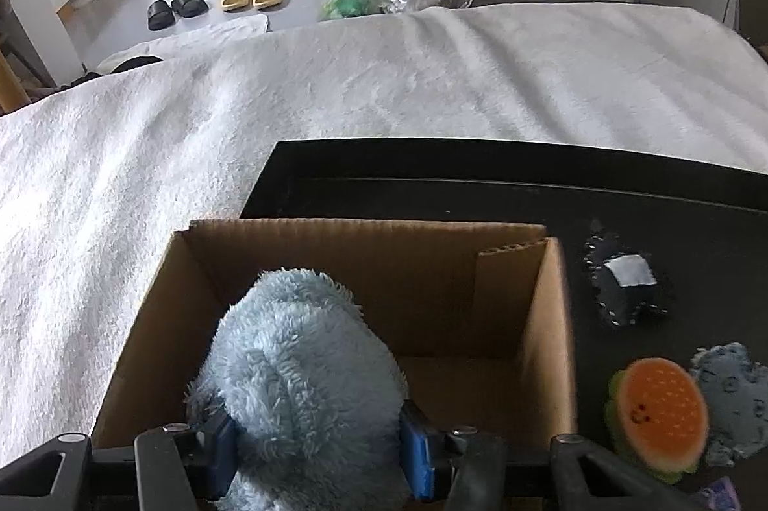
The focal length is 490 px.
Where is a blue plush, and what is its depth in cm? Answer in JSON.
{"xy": [315, 394], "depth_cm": 11.4}
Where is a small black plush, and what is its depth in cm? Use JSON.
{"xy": [628, 286], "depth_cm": 22.4}
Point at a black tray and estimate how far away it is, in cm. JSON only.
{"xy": [737, 227], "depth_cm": 24.3}
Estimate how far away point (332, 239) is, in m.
0.183
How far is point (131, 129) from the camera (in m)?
0.460
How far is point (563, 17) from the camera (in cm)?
42.3
